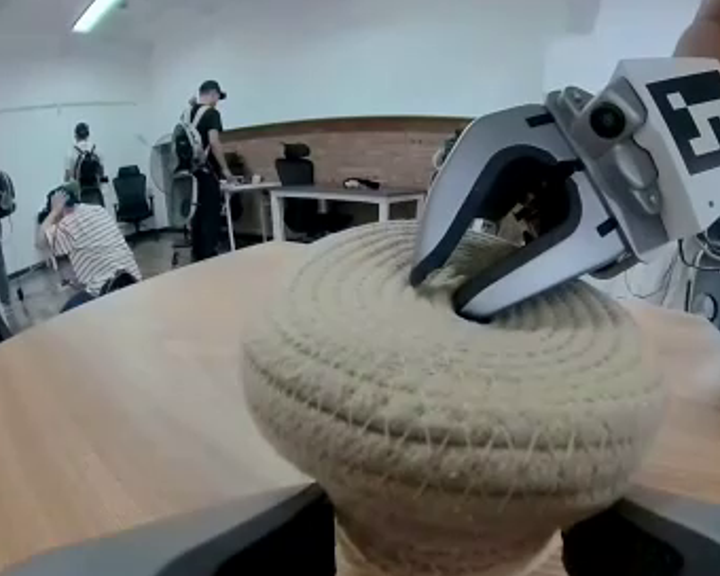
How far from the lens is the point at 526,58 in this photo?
6.702 ft

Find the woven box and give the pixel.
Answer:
(441, 386)

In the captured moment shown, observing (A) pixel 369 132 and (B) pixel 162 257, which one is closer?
(A) pixel 369 132

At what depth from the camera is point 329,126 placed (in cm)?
323.2

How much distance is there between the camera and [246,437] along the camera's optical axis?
7.22 inches

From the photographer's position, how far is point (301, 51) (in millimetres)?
3126

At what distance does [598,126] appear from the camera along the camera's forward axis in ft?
0.387

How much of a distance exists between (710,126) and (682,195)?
4.1 centimetres

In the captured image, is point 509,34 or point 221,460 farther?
point 509,34

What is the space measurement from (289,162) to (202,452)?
3.232 meters

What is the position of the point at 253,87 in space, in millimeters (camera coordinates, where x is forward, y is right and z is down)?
(3577, -1324, -2326)

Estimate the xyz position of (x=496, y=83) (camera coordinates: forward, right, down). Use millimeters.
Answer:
(2250, 1008, -1701)

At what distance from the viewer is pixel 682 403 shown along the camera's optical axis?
171 mm

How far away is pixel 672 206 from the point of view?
0.109 meters

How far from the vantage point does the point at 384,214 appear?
232.2 cm

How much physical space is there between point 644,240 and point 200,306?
421 millimetres

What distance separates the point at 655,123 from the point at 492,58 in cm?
291.0

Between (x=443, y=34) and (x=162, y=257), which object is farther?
(x=162, y=257)
